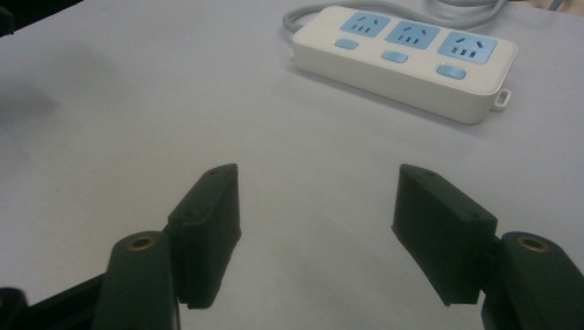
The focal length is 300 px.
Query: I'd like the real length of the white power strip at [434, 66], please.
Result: About 15.9 cm
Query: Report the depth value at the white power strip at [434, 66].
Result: About 21.5 cm
